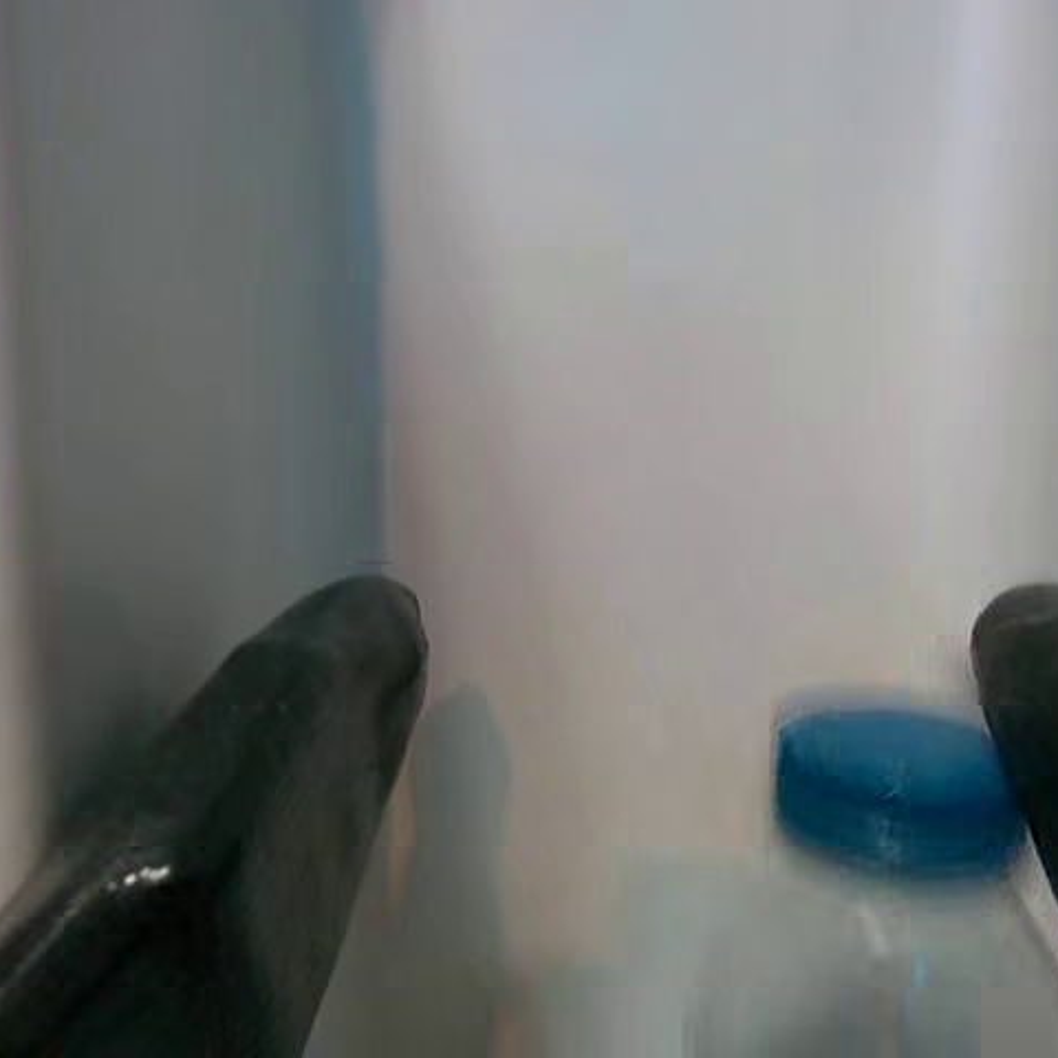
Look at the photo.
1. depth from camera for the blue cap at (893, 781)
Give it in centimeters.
approx. 8.9 centimeters
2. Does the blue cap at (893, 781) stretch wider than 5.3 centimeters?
nope
